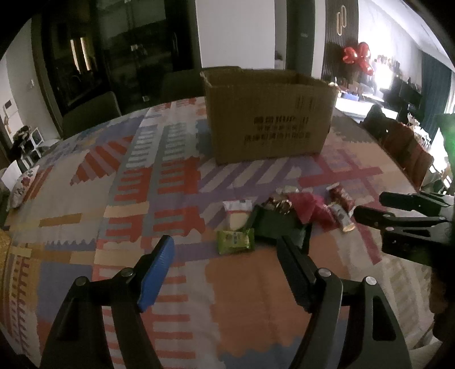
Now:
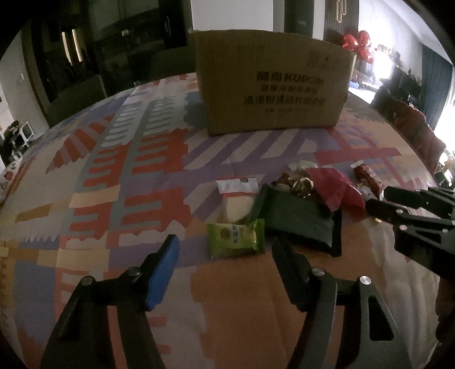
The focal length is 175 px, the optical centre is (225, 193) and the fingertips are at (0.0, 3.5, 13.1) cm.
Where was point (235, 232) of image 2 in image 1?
[235, 236]
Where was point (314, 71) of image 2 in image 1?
[300, 112]
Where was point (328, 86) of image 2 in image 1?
[313, 122]
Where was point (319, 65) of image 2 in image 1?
[304, 106]
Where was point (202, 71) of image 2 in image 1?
[211, 117]
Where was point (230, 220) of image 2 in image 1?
[232, 229]
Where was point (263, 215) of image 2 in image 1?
[254, 226]
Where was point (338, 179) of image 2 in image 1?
[310, 201]
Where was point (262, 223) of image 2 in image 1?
[253, 231]
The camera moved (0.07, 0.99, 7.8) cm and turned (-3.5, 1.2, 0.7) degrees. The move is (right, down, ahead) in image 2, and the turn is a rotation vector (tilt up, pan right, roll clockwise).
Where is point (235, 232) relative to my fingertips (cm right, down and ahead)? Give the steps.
In image 1: (235, 236)
Lens distortion: small
Without the rotation = (235, 236) rotated by (3.5, -1.2, -0.7) degrees = (232, 225)
Disparity in y = 225 − 232 = -7 px, too small to triangulate
Depth by eye ≈ 13.8 cm
Right of the camera = (x − centre x) × depth / focal length = (235 − 225) × 13.8 / 175 = 0.8 cm
Down from the camera = (y − centre y) × depth / focal length = (232 − 193) × 13.8 / 175 = 3.1 cm
Offset = (right, down, depth) − fingertips = (0.8, 3.1, 13.8) − (0.0, 3.5, 13.1) = (0.8, -0.4, 0.7) cm
If I closed now, would that point be between the fingertips? maybe
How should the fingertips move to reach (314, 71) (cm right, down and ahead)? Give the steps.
In image 1: (300, 112)
Lens distortion: too large to triangulate
Depth by eye ≈ 17.1 cm
Right of the camera ≈ 12.1 cm
Down from the camera ≈ -16.4 cm
Offset = (right, down, depth) − fingertips = (12.1, -16.4, 17.1) − (0.0, 3.5, 13.1) = (12.1, -19.9, 4.0) cm
If I closed now, would that point be between the fingertips? no
